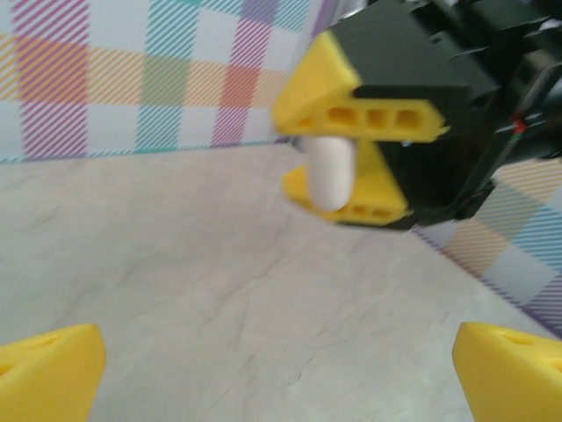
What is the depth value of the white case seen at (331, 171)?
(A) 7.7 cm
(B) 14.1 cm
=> (B)
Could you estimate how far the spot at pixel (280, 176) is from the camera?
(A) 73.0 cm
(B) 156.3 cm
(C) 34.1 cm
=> (A)
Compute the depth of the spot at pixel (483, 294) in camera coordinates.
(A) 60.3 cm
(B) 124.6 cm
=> (A)
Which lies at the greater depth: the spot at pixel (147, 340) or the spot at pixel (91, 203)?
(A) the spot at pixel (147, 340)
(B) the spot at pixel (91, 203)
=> (B)
